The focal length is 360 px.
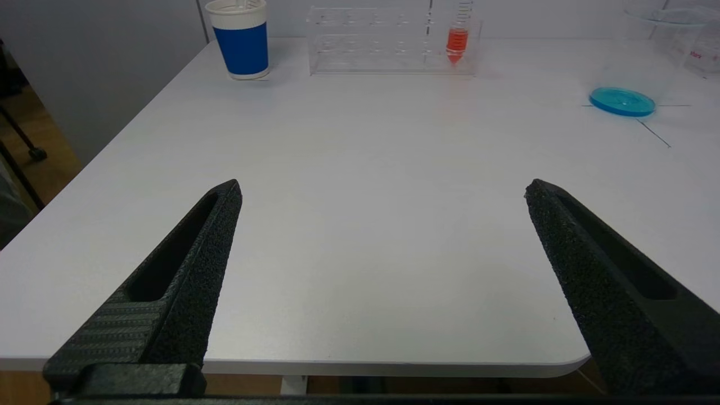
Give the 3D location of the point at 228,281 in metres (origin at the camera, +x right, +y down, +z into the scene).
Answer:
(-0.089, 0.057, 0.252)

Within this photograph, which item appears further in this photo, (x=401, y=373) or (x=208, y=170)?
(x=208, y=170)

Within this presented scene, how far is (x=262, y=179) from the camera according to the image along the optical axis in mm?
340

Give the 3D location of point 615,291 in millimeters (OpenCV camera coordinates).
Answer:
(55, 19, 76)

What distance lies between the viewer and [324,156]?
1.204 feet

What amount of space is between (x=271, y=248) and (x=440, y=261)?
12.6 centimetres

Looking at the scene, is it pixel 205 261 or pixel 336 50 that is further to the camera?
pixel 336 50

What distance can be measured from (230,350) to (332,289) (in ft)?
0.238

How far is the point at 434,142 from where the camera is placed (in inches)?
15.20

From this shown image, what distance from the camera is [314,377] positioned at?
0.220 meters

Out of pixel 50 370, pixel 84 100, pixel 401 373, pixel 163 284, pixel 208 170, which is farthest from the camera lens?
pixel 84 100

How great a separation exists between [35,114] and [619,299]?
8.943 ft

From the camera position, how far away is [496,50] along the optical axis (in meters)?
0.602

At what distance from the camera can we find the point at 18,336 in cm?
22.3

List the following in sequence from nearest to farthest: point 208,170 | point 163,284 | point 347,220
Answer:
point 163,284
point 347,220
point 208,170

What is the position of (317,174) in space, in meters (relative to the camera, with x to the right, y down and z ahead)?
(-0.037, -0.024, 0.346)

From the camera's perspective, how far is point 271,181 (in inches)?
13.27

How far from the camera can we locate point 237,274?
0.846 ft

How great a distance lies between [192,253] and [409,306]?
17.6cm

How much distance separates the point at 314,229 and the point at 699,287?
0.900 ft

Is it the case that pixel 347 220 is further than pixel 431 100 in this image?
No

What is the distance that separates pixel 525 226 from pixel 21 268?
0.383m

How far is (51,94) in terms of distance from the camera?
81.0 centimetres
